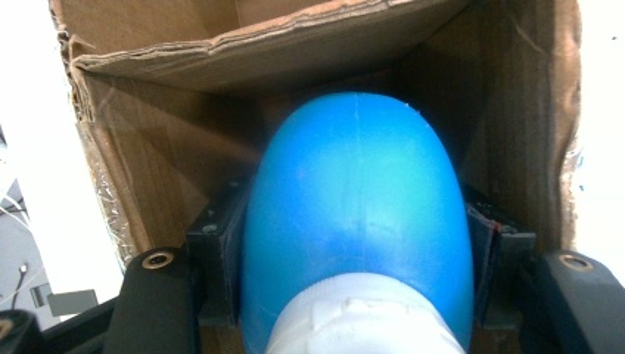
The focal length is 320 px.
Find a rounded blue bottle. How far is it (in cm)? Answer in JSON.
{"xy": [357, 207], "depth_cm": 6.9}
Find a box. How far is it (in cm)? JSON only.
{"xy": [193, 71], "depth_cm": 8.7}
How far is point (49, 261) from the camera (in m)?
0.282
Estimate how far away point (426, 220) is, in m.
0.070
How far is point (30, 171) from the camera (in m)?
0.269
